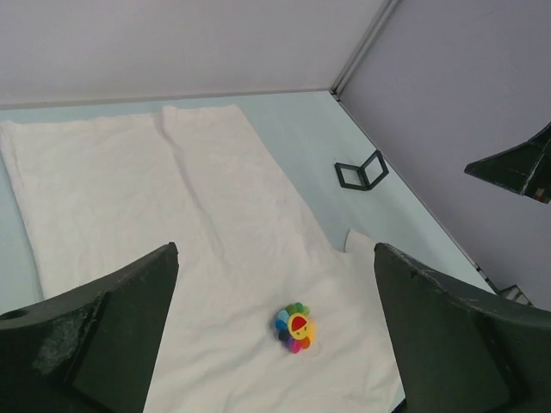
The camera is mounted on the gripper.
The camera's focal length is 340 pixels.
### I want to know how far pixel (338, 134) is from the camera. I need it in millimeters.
Maybe 884 mm.

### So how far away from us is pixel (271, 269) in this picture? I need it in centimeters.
It's 56.3 cm away.

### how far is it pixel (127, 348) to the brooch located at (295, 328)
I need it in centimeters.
About 42.8 cm apart.

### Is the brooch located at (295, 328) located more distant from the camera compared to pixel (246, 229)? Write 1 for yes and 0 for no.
0

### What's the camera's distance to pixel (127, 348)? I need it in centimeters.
Somewhere near 10.0 cm.

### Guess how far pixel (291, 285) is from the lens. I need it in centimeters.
56.1 cm from the camera.

